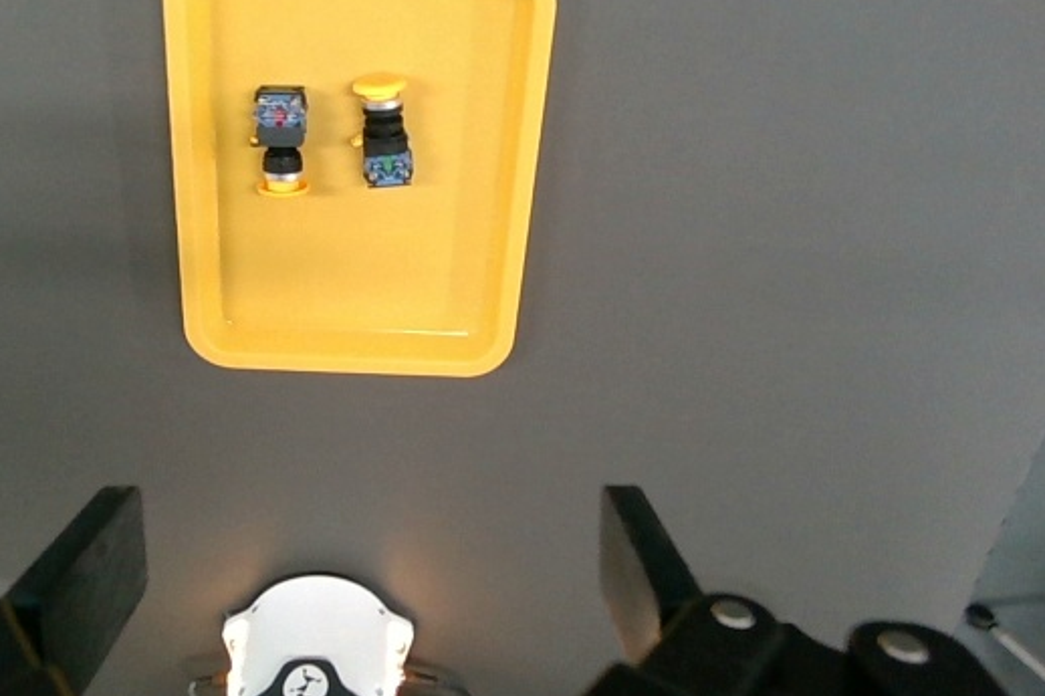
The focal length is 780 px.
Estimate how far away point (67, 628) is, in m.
0.120
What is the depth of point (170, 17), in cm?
52.4
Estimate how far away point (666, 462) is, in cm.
72.4
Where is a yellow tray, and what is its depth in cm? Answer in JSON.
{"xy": [347, 275], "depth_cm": 64.0}
